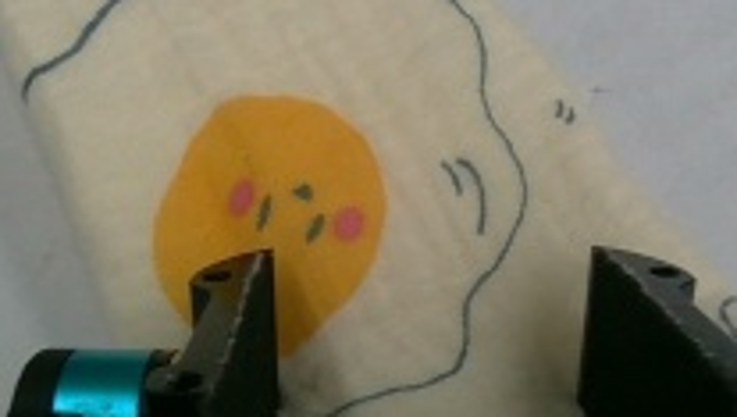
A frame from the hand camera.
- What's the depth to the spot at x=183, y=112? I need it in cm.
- 12.3 cm.
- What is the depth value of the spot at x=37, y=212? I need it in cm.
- 12.9 cm.
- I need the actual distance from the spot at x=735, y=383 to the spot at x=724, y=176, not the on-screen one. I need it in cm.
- 7.0 cm.
